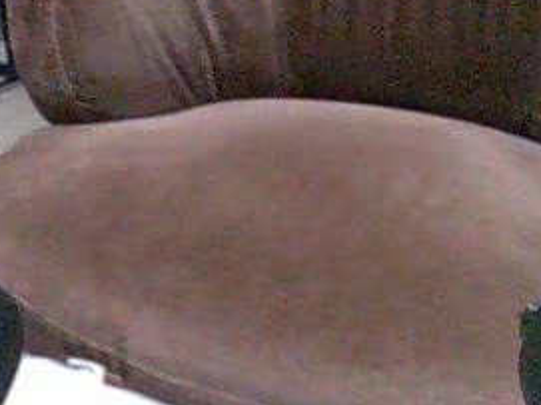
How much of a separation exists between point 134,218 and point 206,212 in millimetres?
63

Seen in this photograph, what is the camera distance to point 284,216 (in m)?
0.682

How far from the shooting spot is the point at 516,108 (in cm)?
91.9

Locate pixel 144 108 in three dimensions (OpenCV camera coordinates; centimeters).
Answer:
(-15.1, -11.0, 97.1)

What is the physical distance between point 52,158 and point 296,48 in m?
0.343

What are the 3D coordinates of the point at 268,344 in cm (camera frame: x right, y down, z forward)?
(-0.2, 10.0, 57.2)

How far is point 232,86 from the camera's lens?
3.369 ft

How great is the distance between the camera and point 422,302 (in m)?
0.595

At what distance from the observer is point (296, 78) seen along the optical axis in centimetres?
103.1

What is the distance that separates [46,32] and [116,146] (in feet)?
0.591

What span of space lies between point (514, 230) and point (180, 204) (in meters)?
0.275

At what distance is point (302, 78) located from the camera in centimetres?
102.7

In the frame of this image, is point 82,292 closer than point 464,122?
Yes

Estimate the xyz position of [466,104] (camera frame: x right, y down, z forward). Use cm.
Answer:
(21.6, -10.8, 94.9)

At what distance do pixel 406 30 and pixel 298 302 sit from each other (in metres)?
0.464

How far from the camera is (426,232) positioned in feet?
2.181

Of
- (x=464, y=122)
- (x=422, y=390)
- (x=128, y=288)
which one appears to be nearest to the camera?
(x=422, y=390)

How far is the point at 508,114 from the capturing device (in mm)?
925

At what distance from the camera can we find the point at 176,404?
1.883 ft

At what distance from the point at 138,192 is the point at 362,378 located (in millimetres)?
285

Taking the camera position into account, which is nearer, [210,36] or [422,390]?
[422,390]

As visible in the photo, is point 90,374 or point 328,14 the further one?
point 328,14

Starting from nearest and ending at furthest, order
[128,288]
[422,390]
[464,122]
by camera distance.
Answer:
1. [422,390]
2. [128,288]
3. [464,122]
